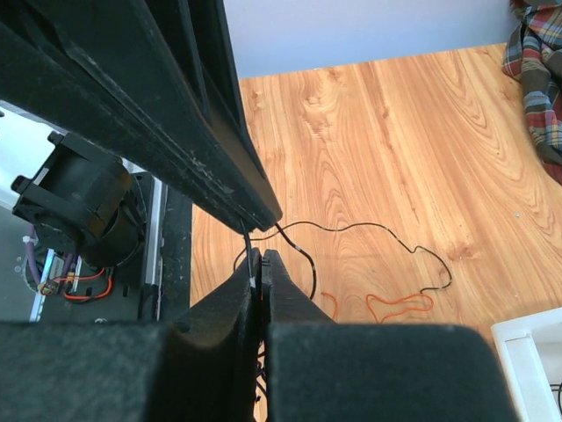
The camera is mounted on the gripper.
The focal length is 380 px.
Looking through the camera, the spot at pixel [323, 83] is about 54.3 cm away.
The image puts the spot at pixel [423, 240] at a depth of 39.9 cm.
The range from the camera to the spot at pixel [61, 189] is 29.4 cm.
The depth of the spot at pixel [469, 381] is 3.1 cm.
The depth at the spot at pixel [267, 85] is 55.0 cm.
